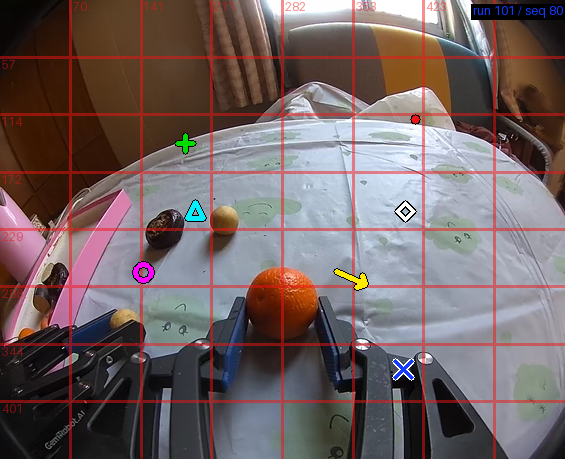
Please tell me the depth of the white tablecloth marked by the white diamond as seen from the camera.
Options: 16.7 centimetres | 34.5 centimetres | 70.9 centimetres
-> 16.7 centimetres
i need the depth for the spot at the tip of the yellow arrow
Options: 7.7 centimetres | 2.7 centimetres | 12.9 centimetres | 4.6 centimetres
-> 12.9 centimetres
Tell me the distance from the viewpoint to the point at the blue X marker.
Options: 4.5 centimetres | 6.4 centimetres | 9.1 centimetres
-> 6.4 centimetres
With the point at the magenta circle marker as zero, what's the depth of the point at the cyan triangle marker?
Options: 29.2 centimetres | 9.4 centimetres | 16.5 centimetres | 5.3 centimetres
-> 5.3 centimetres
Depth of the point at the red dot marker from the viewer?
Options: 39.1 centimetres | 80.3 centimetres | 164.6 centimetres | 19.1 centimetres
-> 39.1 centimetres
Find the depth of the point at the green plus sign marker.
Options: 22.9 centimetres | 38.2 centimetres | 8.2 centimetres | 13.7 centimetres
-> 38.2 centimetres
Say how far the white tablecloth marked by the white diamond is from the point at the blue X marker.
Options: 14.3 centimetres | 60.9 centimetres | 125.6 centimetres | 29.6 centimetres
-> 14.3 centimetres
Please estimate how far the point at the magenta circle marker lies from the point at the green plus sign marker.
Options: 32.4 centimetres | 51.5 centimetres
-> 32.4 centimetres
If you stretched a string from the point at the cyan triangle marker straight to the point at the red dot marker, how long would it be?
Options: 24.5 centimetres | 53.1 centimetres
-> 53.1 centimetres
